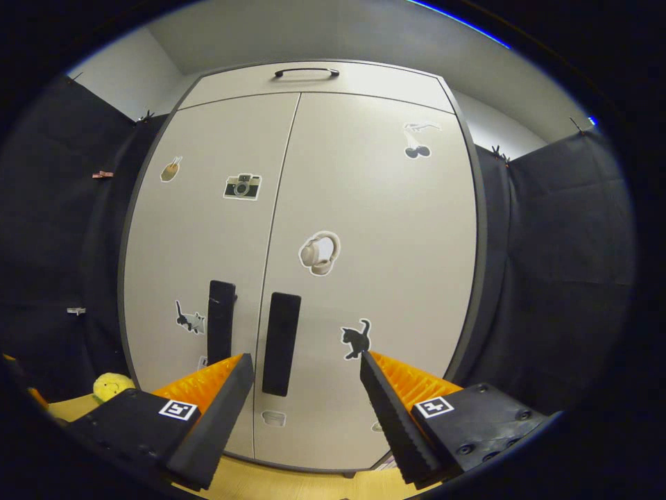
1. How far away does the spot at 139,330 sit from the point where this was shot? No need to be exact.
The camera is 240 millimetres from the spot at 139,330.
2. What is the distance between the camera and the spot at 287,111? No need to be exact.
257 millimetres, roughly.
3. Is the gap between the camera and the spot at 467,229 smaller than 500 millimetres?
yep
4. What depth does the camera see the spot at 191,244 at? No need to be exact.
It's roughly 245 millimetres from the lens.
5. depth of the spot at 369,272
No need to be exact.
The camera is 240 millimetres from the spot at 369,272.
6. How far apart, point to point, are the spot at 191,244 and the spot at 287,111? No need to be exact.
I'd say 253 millimetres.
